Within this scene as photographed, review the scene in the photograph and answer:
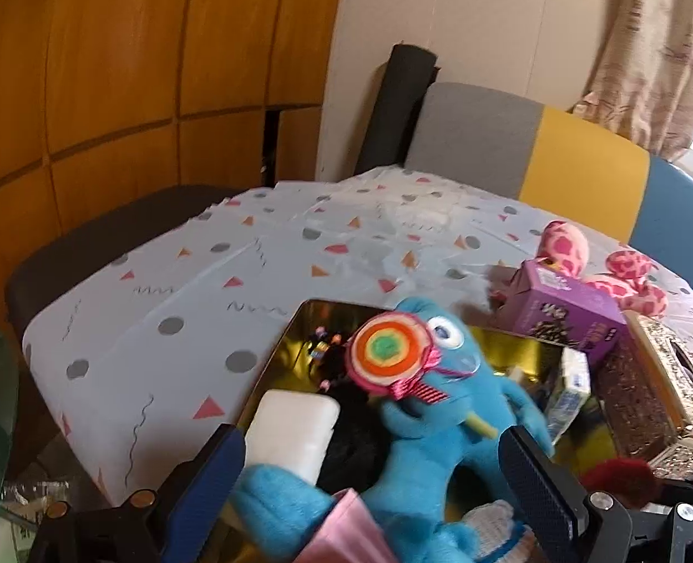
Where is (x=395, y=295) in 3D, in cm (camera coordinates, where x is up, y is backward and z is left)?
(-1.7, -41.1, -6.0)

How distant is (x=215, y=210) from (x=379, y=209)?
31.1 cm

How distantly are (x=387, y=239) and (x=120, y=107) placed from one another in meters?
0.701

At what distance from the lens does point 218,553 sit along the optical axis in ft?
0.490

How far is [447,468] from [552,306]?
181 mm

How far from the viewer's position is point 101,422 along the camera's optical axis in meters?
0.222

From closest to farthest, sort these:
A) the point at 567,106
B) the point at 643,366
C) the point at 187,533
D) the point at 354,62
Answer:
1. the point at 187,533
2. the point at 643,366
3. the point at 567,106
4. the point at 354,62

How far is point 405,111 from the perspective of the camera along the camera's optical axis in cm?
106.0

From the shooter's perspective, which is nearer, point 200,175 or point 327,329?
point 327,329

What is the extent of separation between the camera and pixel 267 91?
3.395ft

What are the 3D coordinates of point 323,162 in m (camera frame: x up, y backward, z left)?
(0.549, -1.495, 0.109)

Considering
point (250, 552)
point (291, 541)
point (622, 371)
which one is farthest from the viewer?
point (622, 371)

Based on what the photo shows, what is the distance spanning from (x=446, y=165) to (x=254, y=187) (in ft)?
2.184

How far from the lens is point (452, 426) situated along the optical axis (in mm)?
190

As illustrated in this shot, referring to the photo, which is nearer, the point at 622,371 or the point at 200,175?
the point at 622,371

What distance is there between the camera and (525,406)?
0.724ft

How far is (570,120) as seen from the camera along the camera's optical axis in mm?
789

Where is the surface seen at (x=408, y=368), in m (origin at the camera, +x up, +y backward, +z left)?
(-0.054, -0.206, -0.038)

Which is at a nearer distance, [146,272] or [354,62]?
[146,272]

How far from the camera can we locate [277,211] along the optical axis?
1.980 ft

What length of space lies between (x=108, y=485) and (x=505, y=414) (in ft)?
1.018

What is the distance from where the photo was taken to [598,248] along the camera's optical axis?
0.658 metres

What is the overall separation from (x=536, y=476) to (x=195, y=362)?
30.1 cm
